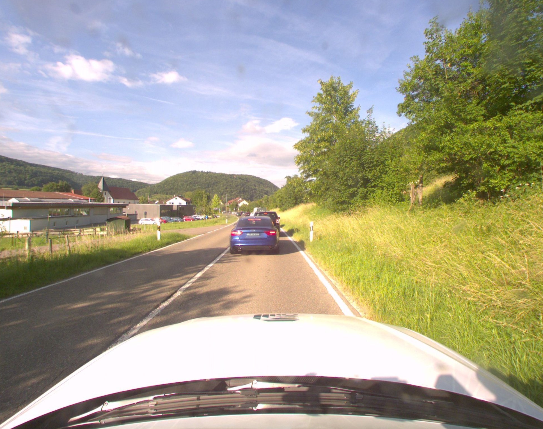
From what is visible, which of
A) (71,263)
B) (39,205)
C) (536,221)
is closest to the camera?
(536,221)

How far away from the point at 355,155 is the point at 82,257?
17140 mm

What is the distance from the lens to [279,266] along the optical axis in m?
7.58

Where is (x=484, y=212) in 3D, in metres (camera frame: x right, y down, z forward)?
(6.20, -0.05, 7.92)

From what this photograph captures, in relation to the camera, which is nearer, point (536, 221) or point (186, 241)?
point (536, 221)

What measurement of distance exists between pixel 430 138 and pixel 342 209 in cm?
1245

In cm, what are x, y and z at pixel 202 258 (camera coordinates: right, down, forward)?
(-234, 147, 922)

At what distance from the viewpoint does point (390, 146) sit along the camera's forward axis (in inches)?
727

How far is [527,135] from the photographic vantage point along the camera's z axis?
7.56 metres

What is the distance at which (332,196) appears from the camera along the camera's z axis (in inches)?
876

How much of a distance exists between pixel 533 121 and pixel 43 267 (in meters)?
13.2

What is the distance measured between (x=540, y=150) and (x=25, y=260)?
13886 mm

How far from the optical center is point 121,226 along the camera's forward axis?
28.2 meters

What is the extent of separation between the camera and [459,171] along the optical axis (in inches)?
408

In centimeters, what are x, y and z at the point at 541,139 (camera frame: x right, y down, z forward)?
(724, -199, 726)

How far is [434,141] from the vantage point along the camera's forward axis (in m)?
8.73

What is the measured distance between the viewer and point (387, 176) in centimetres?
2173

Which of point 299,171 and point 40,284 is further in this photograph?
point 299,171

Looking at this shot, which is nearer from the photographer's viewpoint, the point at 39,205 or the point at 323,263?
the point at 323,263

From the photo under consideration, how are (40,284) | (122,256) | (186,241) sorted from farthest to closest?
(186,241) > (122,256) > (40,284)

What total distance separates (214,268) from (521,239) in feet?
22.0

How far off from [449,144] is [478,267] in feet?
14.4

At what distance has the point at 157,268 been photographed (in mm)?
7547
